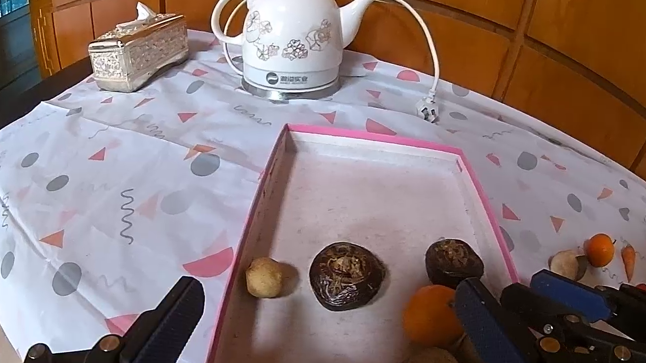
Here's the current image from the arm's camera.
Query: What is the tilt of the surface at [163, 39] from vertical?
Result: 1°
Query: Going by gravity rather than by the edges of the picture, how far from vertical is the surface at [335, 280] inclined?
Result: 63°
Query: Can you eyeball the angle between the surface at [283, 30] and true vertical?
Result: 18°
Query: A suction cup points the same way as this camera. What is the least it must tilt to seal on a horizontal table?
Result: 50°
